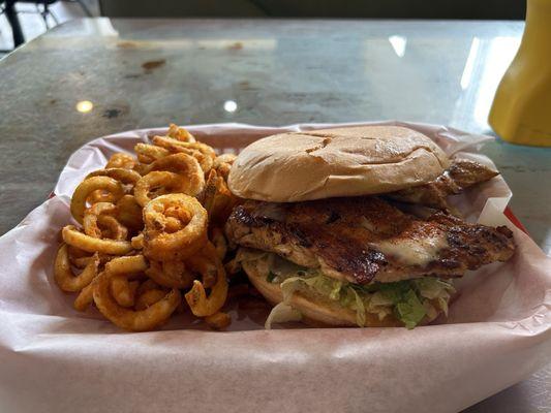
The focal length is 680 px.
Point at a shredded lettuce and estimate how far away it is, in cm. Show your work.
Position in the image: (359, 296)
Edges: (243, 257), (446, 305)
Apparent size = √((446 − 243)² + (305 − 257)²) = 209 px
Real size ≈ 10.3 cm
Distance from the camera = focal length × real size / apparent size = 680 × 10.3 / 209 = 33.5 cm
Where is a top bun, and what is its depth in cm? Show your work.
Position in the image: (336, 163)
Edges: (231, 173), (444, 153)
Apparent size = √((444 − 231)² + (173 − 153)²) = 214 px
Real size ≈ 11.0 cm
Distance from the camera = focal length × real size / apparent size = 680 × 11.0 / 214 = 35.0 cm
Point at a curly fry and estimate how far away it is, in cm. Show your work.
Position in the image: (127, 314)
Edges: (100, 277), (164, 321)
Apparent size = √((164 − 100)² + (321 − 277)²) = 78 px
Real size ≈ 3.8 cm
Distance from the camera = focal length × real size / apparent size = 680 × 3.8 / 78 = 33.1 cm
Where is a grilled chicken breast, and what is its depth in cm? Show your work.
Position in the image: (368, 240)
Edges: (227, 225), (513, 252)
Apparent size = √((513 − 227)² + (252 − 225)²) = 287 px
Real size ≈ 14.4 cm
Distance from the camera = focal length × real size / apparent size = 680 × 14.4 / 287 = 34.1 cm
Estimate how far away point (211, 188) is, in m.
0.386
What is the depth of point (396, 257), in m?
0.323
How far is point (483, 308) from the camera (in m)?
0.354
